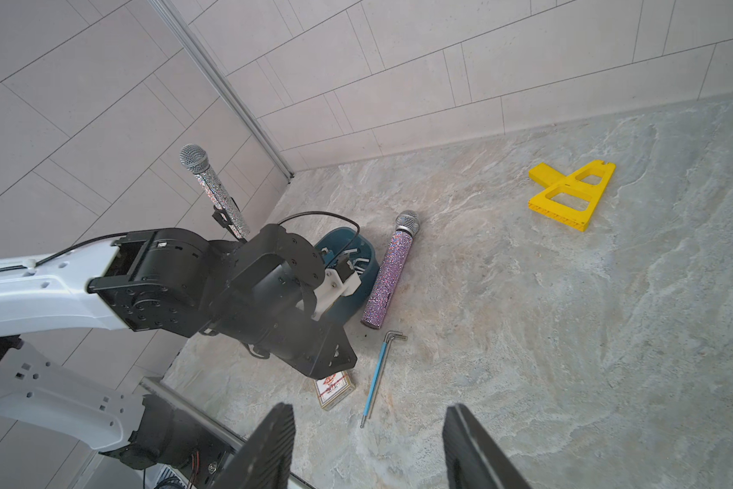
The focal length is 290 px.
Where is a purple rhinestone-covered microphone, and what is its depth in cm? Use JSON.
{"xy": [407, 225], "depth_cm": 58.4}
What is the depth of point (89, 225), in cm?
65.0
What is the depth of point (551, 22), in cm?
50.0
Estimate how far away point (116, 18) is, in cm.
68.5
